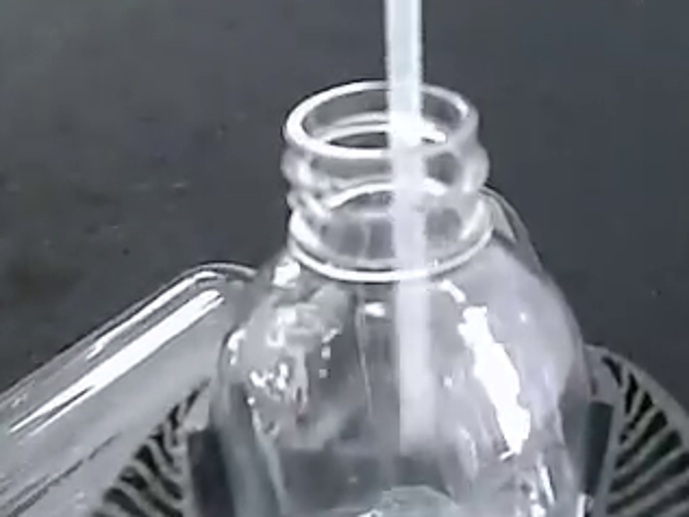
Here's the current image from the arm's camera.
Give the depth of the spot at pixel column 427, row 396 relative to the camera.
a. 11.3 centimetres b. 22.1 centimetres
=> a
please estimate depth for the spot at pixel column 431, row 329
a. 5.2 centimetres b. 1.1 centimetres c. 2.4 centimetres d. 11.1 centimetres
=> d
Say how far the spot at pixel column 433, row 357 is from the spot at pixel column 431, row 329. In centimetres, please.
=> 0.3 centimetres
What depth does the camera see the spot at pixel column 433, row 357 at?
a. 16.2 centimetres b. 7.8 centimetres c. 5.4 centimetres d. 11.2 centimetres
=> d
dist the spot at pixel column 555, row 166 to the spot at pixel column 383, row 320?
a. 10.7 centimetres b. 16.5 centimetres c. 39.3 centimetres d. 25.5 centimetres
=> d
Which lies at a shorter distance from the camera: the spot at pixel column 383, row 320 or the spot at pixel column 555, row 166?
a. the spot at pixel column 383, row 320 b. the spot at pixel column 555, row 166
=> a
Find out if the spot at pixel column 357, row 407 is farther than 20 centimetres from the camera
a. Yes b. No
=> b
